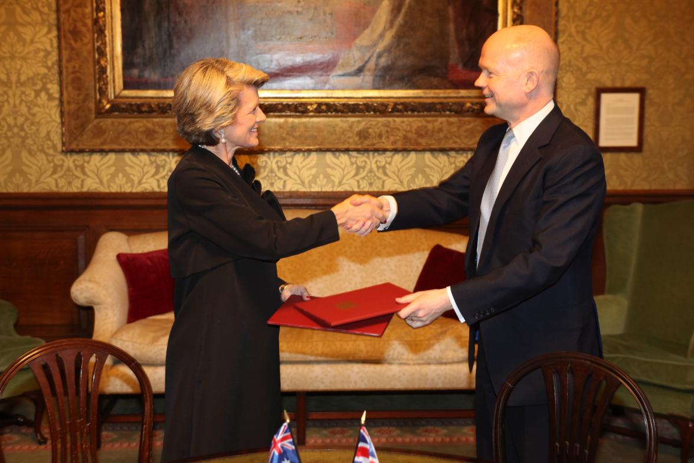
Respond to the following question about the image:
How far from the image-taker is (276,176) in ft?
15.6

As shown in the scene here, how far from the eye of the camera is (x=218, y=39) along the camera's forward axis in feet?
15.0

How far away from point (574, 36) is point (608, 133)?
2.35 ft

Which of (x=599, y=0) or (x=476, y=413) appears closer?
(x=476, y=413)

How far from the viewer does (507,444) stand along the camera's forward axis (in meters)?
2.32

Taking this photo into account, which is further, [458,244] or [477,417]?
[458,244]

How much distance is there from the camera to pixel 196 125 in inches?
89.2

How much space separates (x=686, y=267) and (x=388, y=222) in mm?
2020

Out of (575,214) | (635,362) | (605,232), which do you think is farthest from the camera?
(605,232)

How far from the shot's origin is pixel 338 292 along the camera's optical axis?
446cm

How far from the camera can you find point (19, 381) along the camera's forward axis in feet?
12.0

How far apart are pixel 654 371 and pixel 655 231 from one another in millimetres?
1028

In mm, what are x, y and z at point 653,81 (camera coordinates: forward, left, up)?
(4840, -2155, 1051)

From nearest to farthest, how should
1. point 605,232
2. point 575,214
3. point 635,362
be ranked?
point 575,214 → point 635,362 → point 605,232

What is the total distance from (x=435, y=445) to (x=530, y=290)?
1.93 meters

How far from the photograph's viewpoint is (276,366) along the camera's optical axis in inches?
92.2

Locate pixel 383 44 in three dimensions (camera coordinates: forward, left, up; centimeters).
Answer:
(465, -25, 126)

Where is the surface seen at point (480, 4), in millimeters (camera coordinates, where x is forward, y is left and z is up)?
(4656, -904, 1534)

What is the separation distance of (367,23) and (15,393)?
3.11 m

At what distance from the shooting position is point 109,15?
4.50 m

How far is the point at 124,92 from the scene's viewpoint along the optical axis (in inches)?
181

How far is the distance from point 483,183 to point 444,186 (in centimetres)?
55

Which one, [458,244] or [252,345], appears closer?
[252,345]
